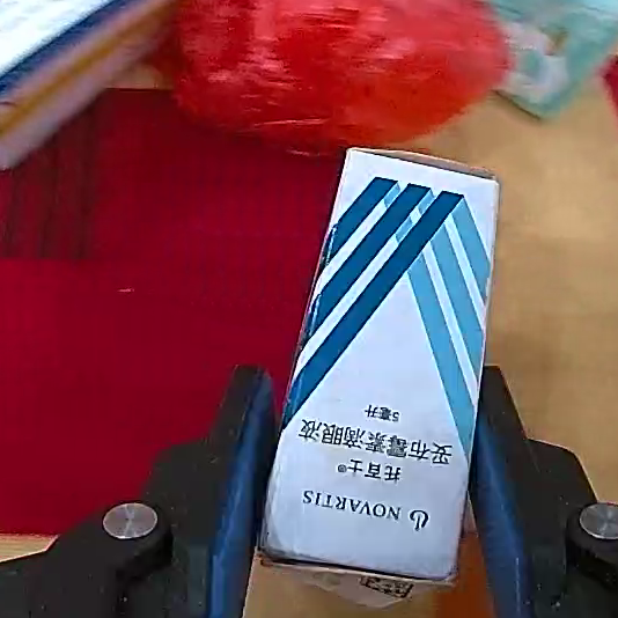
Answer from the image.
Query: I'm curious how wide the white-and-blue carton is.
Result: Best guess: 2.8 centimeters.
